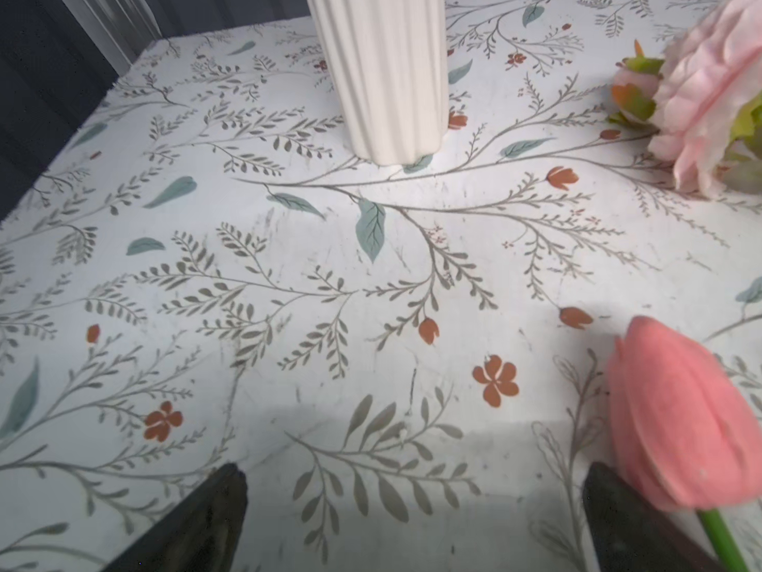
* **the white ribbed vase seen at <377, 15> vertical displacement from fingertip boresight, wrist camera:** up 114 mm
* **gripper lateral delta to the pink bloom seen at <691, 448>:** right 65 mm
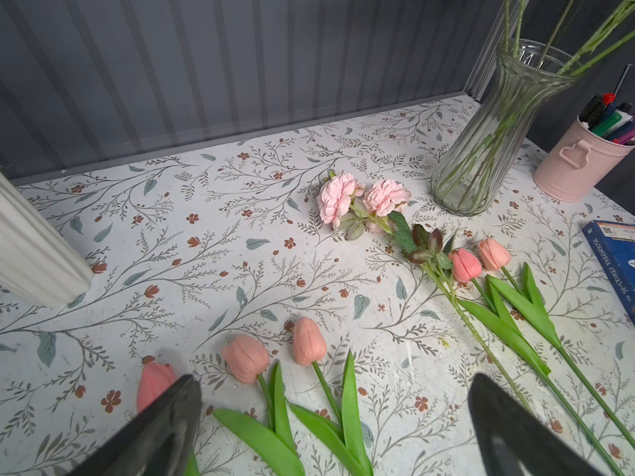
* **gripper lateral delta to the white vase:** left 281 mm
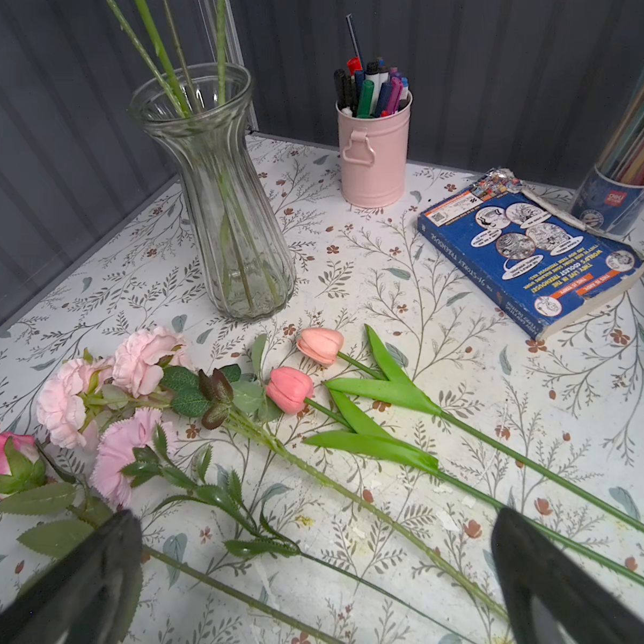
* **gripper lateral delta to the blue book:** right 244 mm
